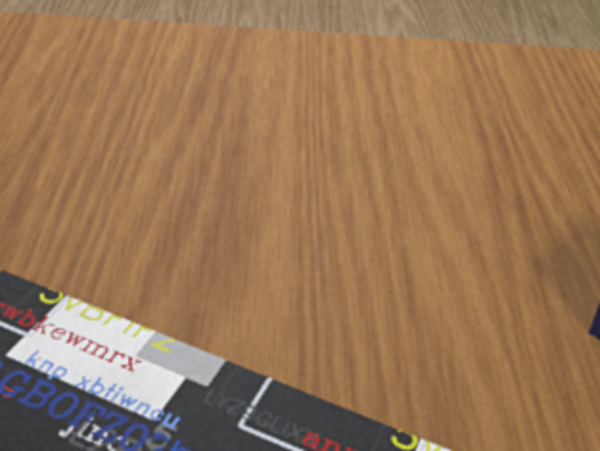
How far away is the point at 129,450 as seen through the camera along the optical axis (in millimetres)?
201

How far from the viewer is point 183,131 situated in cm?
39.5

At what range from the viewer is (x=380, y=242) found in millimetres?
342

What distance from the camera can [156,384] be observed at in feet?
0.71

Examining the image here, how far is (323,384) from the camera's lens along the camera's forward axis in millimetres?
284

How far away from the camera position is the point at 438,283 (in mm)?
326

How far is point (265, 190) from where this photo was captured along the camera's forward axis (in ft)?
1.19

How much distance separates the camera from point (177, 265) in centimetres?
32.4
